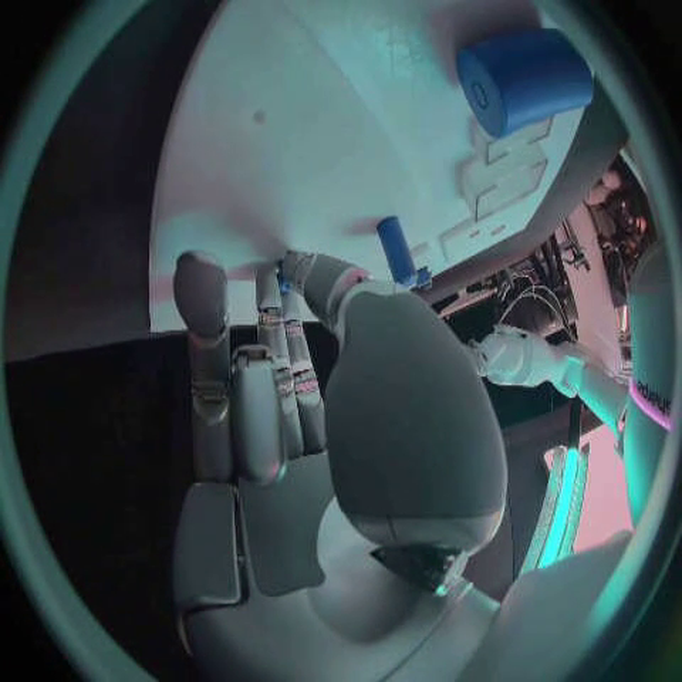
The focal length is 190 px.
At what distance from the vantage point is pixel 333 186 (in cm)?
8.7

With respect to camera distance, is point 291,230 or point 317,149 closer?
point 317,149

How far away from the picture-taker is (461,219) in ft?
0.516

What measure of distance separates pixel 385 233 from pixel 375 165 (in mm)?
40

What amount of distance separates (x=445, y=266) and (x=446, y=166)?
0.227 metres

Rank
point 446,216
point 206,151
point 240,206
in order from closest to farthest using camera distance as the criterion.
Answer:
1. point 206,151
2. point 240,206
3. point 446,216

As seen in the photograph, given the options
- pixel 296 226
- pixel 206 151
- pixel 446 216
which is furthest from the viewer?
pixel 446 216

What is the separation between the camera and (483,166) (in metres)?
0.086

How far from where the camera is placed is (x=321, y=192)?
0.288 ft

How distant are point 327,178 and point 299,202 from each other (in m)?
0.018

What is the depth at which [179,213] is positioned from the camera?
6.0 centimetres

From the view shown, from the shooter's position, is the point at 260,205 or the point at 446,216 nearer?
the point at 260,205

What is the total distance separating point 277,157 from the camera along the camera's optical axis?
0.202 feet

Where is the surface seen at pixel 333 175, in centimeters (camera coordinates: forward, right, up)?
(8.0, -0.2, 6.3)

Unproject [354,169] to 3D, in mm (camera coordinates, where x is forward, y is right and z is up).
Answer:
(81, 9, 67)

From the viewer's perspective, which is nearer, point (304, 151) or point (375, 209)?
point (304, 151)

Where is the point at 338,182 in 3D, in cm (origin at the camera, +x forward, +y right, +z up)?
(8.5, 0.1, 6.3)

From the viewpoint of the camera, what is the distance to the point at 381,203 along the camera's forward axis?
11.1 centimetres

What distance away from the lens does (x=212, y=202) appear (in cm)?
6.5

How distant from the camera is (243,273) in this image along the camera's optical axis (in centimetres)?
12.3

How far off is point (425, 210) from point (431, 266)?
0.469 feet

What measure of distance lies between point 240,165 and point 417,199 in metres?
0.112
